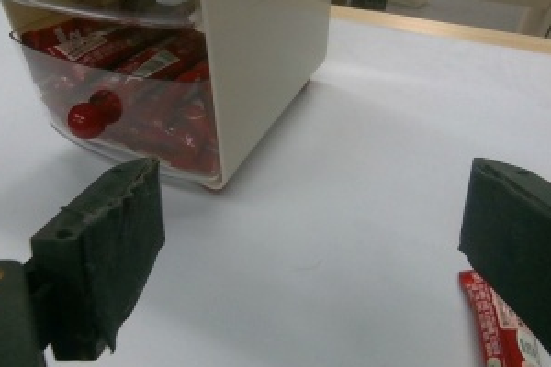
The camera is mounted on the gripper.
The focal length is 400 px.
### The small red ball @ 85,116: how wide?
0.015 m

